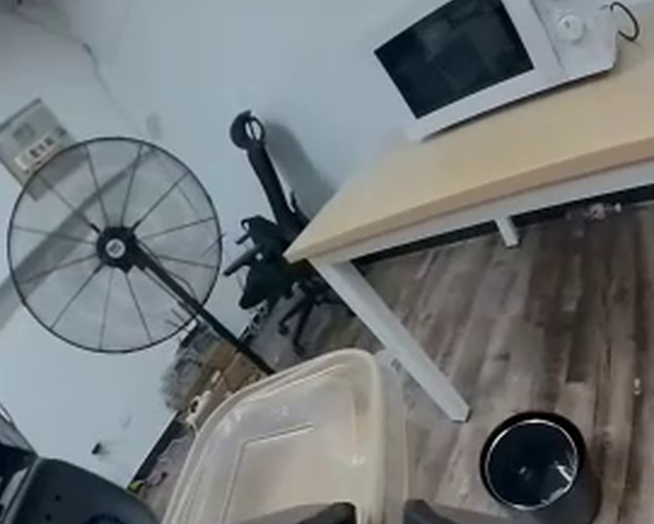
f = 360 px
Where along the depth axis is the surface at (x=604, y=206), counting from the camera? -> I'd say 4ft.
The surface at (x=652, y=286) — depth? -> It's 3ft away.
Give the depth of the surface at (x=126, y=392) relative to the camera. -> Around 7ft.
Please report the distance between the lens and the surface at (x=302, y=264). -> 7ft from the camera.
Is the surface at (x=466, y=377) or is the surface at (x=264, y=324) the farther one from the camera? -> Farther: the surface at (x=264, y=324)
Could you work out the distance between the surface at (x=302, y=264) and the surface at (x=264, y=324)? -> Estimated: 3ft.
